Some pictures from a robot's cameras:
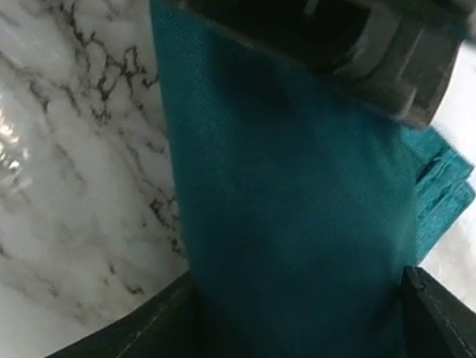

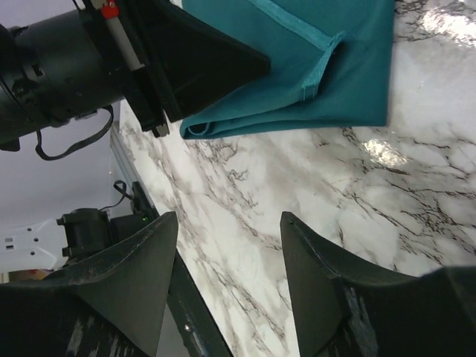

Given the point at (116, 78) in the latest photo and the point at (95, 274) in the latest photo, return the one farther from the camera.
The point at (116, 78) in the latest photo.

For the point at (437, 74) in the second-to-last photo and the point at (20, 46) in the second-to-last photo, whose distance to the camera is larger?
The point at (20, 46) in the second-to-last photo.

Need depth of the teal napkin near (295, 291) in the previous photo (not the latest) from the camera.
5.2 inches.

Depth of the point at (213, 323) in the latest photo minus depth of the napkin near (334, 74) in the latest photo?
8.2 inches.

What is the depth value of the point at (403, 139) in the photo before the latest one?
5.7 inches.

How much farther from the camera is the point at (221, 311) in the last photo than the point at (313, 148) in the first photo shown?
9.1 inches.

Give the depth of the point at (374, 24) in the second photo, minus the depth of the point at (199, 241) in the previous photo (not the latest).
0.9 inches.

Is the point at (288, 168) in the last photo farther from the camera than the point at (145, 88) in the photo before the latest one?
Yes.

